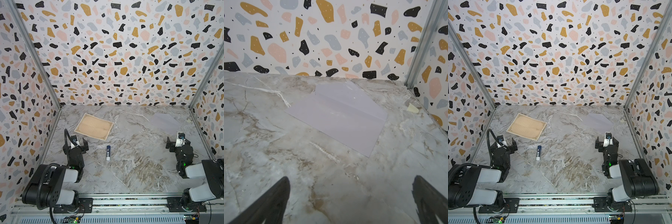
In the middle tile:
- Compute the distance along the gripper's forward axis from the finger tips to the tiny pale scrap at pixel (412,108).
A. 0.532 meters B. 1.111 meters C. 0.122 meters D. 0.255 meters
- D
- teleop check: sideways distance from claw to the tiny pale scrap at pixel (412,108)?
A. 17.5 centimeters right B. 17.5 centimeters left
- A
